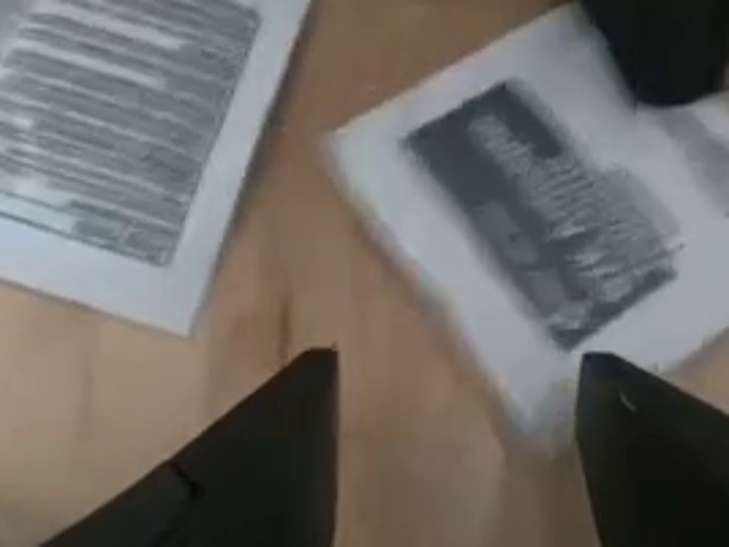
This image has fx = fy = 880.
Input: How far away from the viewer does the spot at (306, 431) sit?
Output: The depth is 8.5 cm.
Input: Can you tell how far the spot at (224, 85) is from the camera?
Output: Somewhere near 12.4 cm.
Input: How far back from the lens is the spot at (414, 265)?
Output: Looks like 11.6 cm.
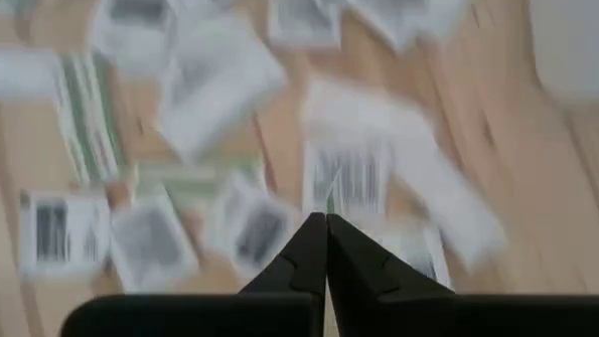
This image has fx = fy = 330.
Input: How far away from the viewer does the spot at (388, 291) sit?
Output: The depth is 6.0 cm.
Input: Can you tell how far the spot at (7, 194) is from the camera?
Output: Somewhere near 21.2 cm.
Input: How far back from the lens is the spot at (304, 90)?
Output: Looks like 21.6 cm.
